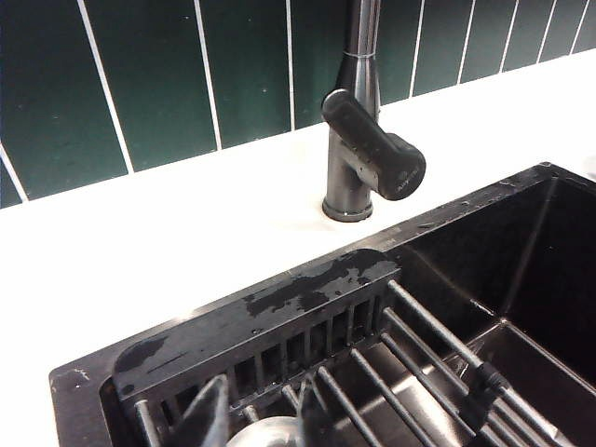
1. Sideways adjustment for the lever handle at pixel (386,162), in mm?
Right 62 mm
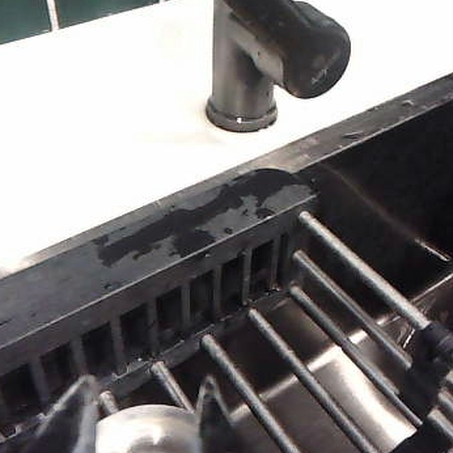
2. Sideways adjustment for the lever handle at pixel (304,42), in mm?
Right 54 mm
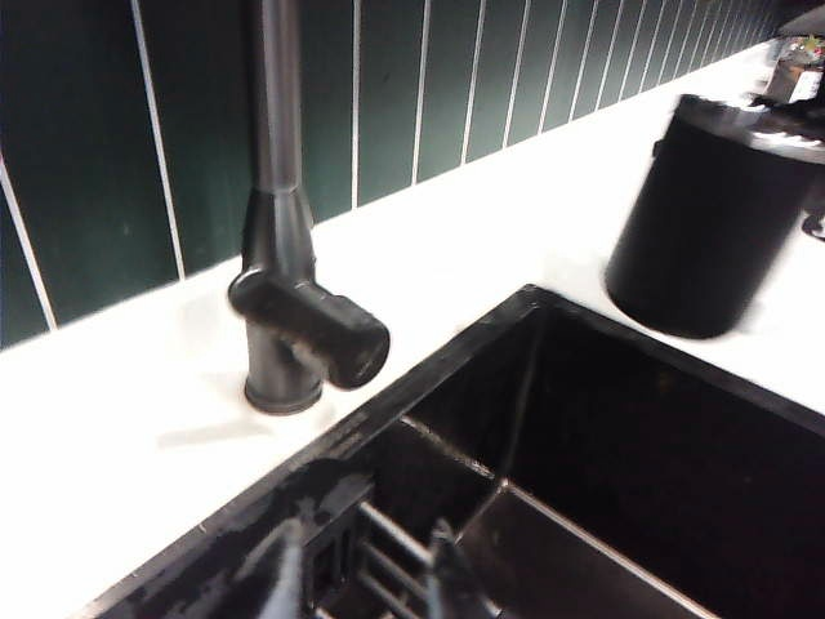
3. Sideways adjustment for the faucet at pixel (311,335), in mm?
Left 42 mm
